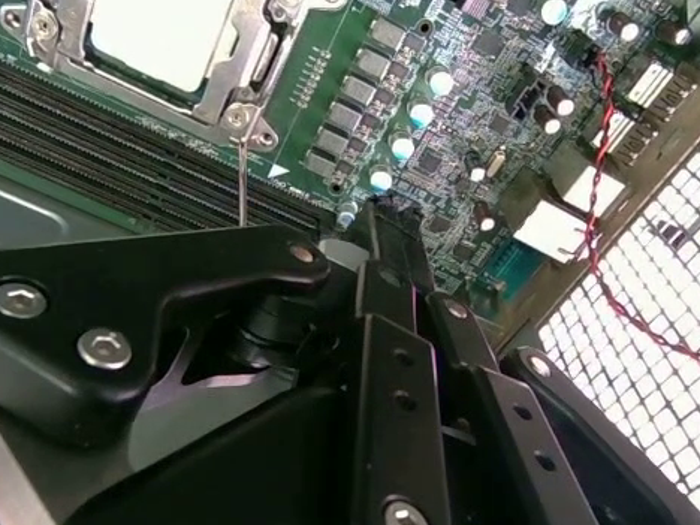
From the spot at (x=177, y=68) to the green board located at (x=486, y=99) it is 108 mm.
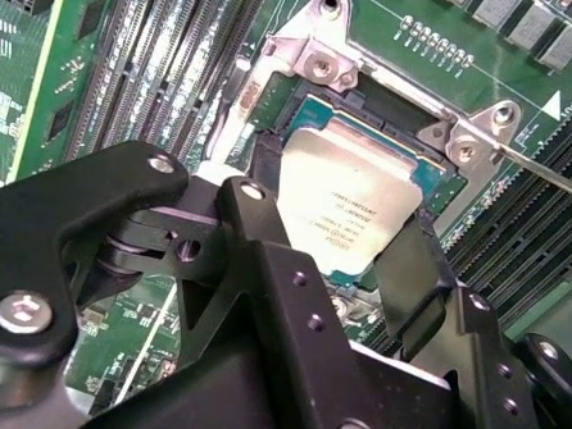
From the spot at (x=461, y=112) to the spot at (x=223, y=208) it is 73 mm.
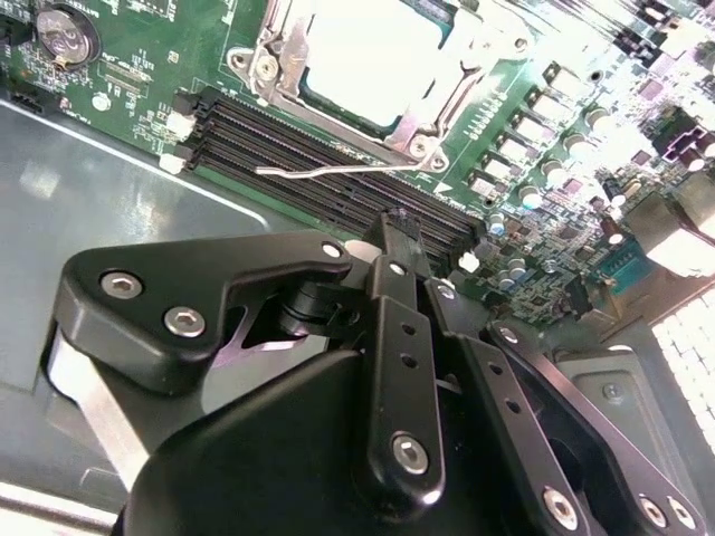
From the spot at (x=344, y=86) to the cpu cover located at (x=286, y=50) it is 26 mm.
